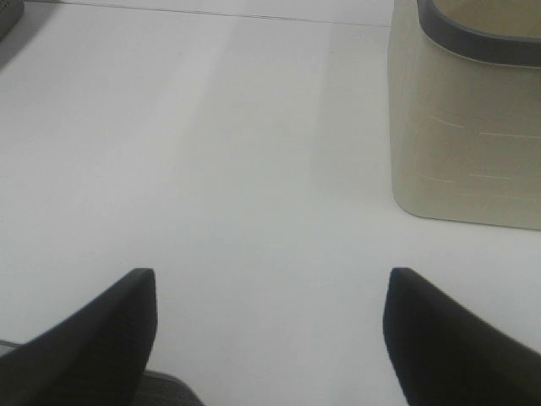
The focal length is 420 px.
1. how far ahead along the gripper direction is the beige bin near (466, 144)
Approx. 22.6 centimetres.
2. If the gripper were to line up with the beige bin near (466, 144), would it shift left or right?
Right.
